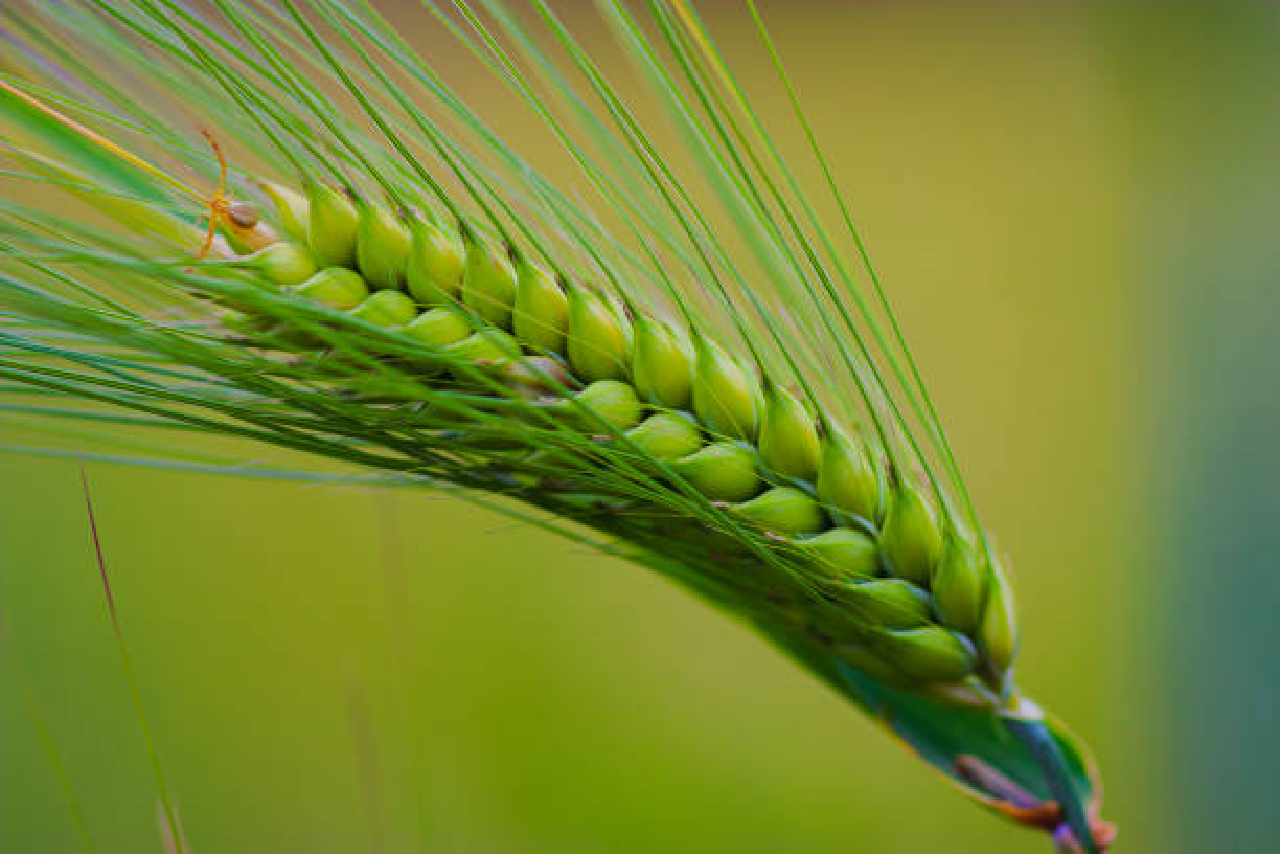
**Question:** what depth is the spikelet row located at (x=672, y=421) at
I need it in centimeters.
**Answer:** Close to 7.9 cm.

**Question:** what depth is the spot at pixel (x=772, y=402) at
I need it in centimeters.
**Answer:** Close to 8.1 cm.

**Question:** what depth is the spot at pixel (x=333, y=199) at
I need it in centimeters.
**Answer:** Close to 7.7 cm.

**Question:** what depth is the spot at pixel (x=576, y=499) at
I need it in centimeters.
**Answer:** Close to 8.2 cm.

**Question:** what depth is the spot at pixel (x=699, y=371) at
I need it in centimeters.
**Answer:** Close to 8.0 cm.

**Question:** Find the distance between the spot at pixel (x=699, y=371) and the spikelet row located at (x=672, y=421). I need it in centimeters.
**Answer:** About 0.4 cm.

